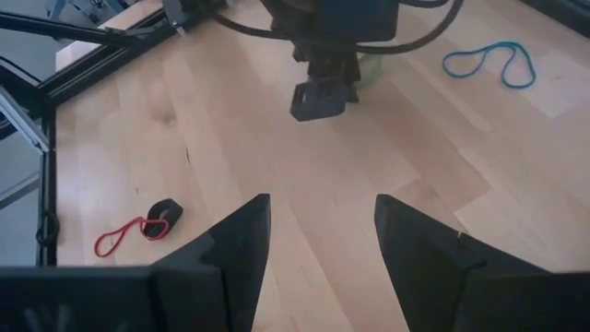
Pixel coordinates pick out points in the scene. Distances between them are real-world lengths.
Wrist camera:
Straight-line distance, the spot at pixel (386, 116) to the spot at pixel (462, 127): 83mm.
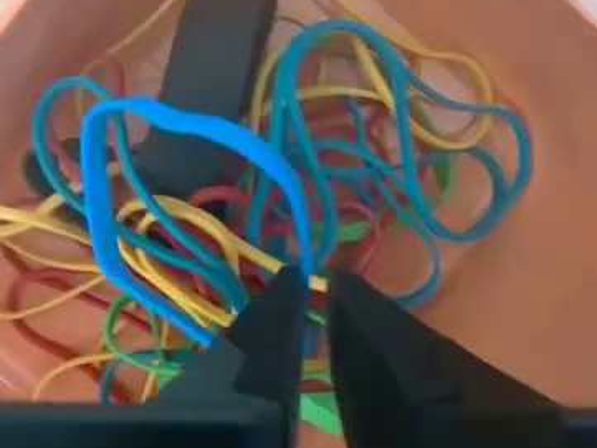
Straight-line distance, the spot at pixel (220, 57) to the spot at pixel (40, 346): 115mm.
